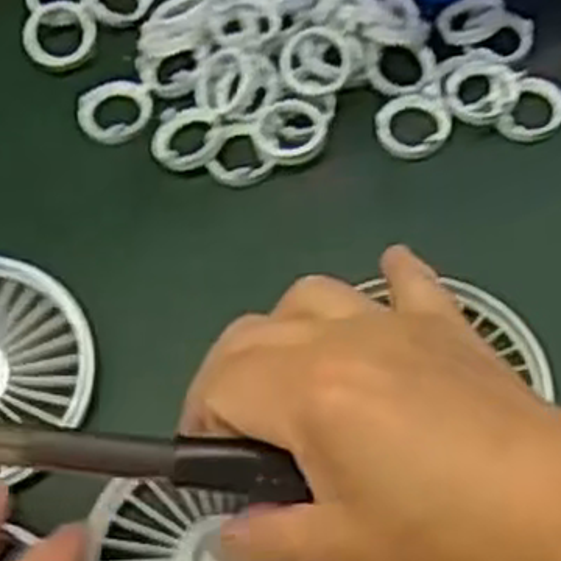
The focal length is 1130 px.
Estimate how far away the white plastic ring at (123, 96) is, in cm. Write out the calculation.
Edge pixels: (76, 113), (153, 113)
True span ≈ 3.0 cm
Span in the image = 153 - 76 = 77 px
Depth = focal length · true span / span in the image = 1130 · 3.0 / 77 = 44.0 cm
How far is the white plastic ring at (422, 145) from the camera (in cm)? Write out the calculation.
Edge pixels: (374, 126), (452, 126)
True span ≈ 3.0 cm
Span in the image = 452 - 374 = 78 px
Depth = focal length · true span / span in the image = 1130 · 3.0 / 78 = 43.5 cm
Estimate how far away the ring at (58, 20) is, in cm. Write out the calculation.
Edge pixels: (21, 35), (97, 35)
True span ≈ 3.1 cm
Span in the image = 97 - 21 = 76 px
Depth = focal length · true span / span in the image = 1130 · 3.1 / 76 = 46.1 cm
